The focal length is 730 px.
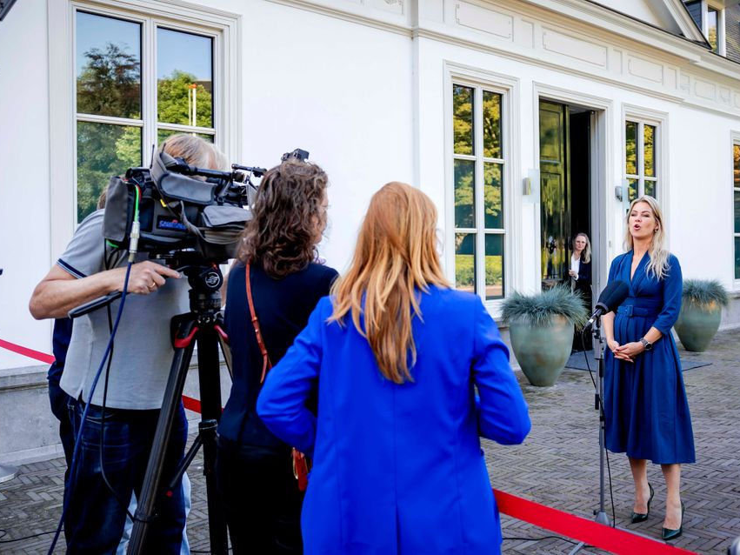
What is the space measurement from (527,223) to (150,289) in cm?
776

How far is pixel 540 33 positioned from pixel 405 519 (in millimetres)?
8831

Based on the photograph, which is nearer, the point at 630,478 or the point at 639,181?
the point at 630,478

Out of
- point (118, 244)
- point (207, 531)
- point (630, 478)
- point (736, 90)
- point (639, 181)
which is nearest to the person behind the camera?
point (118, 244)

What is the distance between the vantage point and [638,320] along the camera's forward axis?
13.4 feet

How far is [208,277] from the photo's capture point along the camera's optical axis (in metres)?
2.24

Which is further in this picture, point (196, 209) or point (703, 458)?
point (703, 458)

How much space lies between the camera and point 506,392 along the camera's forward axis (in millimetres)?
1764

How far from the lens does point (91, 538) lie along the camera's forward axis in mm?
2388

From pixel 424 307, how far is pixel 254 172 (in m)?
0.89

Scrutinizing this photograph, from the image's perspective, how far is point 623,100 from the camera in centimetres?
1071

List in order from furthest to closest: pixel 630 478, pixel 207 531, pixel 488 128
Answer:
pixel 488 128 → pixel 630 478 → pixel 207 531

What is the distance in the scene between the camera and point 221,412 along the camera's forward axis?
2313mm

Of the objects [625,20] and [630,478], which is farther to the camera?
[625,20]

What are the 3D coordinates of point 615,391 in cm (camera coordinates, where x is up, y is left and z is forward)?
(-64, -139, 413)

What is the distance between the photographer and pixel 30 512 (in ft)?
14.0

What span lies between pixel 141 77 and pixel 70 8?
2.41 ft

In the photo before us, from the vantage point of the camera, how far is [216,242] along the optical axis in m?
2.16

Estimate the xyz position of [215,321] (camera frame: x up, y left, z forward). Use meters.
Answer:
(-0.14, 0.48, 2.28)

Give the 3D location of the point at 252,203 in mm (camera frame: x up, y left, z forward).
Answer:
(221, 350, 2173)

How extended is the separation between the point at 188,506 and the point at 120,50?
407cm

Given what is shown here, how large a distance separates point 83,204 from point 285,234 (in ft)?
13.6

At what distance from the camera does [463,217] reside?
8.74m
